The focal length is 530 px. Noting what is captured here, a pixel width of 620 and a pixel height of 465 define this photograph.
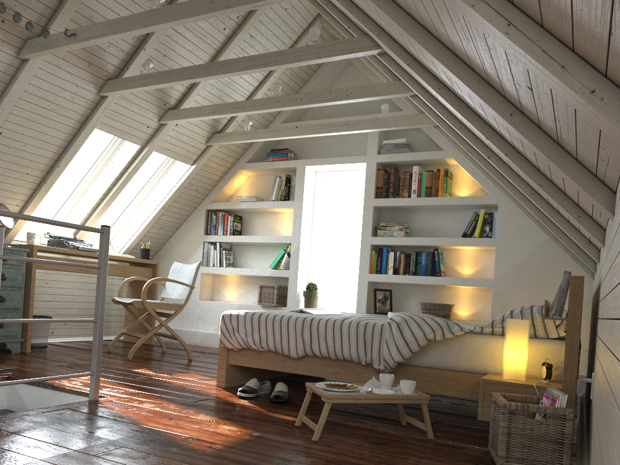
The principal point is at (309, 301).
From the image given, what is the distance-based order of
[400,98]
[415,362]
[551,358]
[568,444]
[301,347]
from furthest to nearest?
1. [400,98]
2. [301,347]
3. [415,362]
4. [551,358]
5. [568,444]

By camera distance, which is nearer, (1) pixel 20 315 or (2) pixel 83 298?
(1) pixel 20 315

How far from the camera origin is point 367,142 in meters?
4.66

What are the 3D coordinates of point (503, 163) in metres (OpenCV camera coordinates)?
(0.92, -0.66, 2.54)

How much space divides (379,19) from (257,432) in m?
1.68

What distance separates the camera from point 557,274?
3.95 metres

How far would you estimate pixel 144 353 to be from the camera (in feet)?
14.4

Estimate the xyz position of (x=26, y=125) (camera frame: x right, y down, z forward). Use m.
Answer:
(-1.92, -1.20, 3.61)

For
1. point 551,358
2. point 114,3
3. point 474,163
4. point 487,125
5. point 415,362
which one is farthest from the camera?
point 474,163

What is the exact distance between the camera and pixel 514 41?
813 millimetres

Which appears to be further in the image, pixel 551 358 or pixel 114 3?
pixel 114 3

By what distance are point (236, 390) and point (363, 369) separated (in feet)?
2.54

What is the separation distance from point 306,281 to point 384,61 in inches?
101

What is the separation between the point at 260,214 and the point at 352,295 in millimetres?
1265

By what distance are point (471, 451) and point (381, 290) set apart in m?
2.56

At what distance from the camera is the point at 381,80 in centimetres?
462

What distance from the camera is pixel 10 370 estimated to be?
3136mm

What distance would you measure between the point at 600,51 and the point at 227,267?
4837 millimetres

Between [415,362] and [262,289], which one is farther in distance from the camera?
[262,289]

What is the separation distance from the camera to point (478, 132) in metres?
2.04

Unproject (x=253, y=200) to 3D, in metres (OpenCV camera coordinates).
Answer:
(-0.55, -0.99, 5.17)

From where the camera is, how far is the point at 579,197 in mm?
1693

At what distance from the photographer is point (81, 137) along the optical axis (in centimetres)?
390
